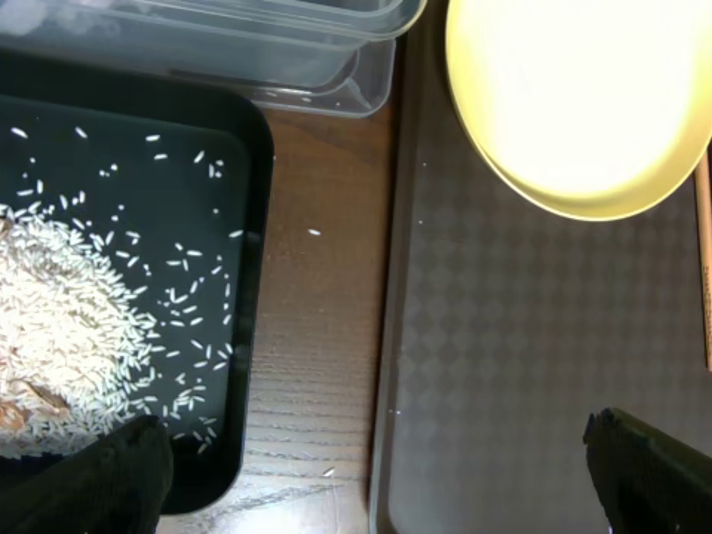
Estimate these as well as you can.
Question: Let me know the depth of the spot at pixel (364, 509).
A) 11.8 centimetres
B) 41.3 centimetres
C) 17.9 centimetres
D) 27.2 centimetres
Answer: D)

Question: Let me know the depth of the spot at pixel (543, 347).
A) 104.6 centimetres
B) 29.1 centimetres
C) 55.1 centimetres
Answer: B)

Question: Let me know the depth of the spot at pixel (497, 376).
A) 130.8 centimetres
B) 280.4 centimetres
C) 28.4 centimetres
D) 61.0 centimetres
Answer: C)

Question: Let me know the depth of the spot at pixel (120, 140).
A) 23.5 centimetres
B) 48.0 centimetres
C) 11.5 centimetres
Answer: A)

Question: Let me know the depth of the spot at pixel (257, 439).
A) 25.7 centimetres
B) 41.6 centimetres
C) 15.9 centimetres
Answer: A)

